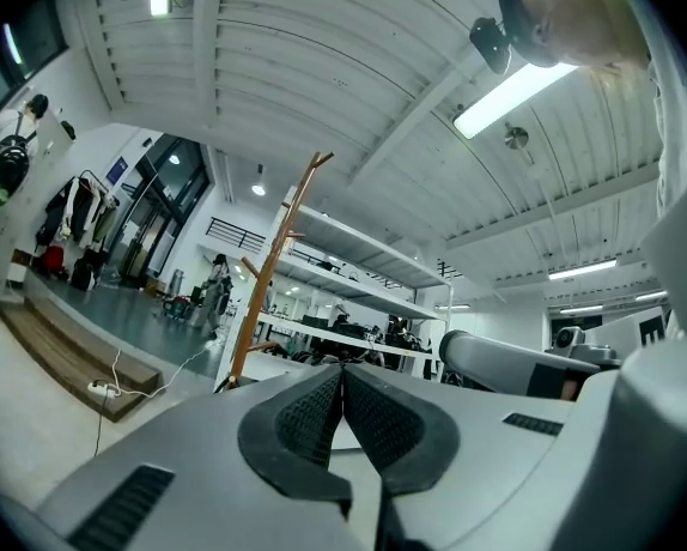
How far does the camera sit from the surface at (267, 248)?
Approximately 1.11 metres.

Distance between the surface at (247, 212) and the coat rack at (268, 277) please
Approximately 7.18 metres.

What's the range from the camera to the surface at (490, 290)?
Approximately 3.55 metres.

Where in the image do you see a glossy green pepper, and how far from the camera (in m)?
I don't see any glossy green pepper in this image.

